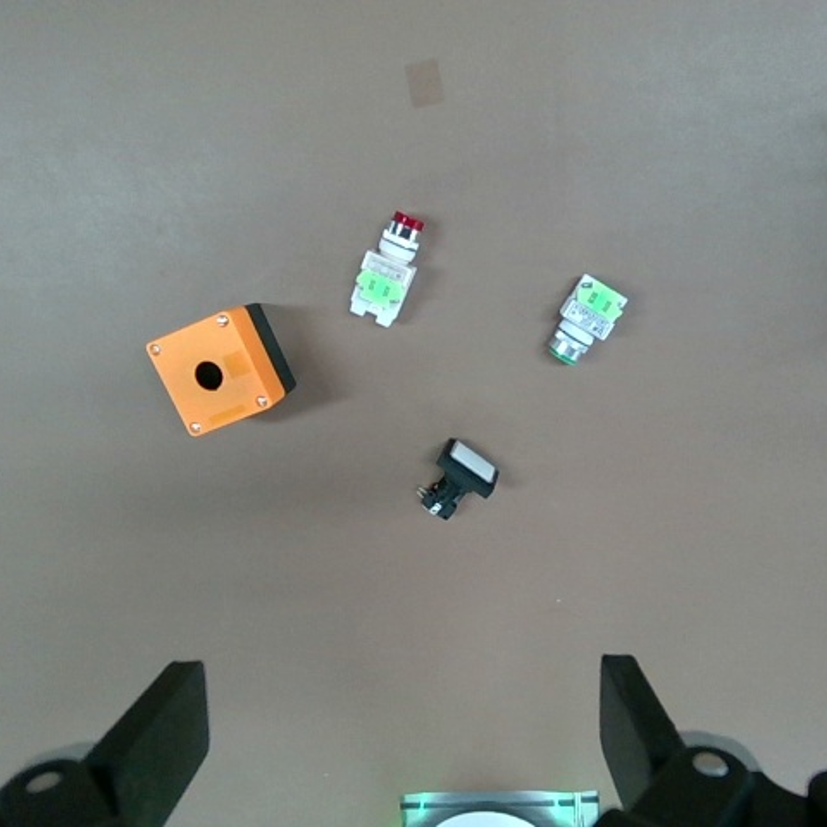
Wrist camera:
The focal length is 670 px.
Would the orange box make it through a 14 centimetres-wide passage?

yes

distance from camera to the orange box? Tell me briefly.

48.5 centimetres or so.

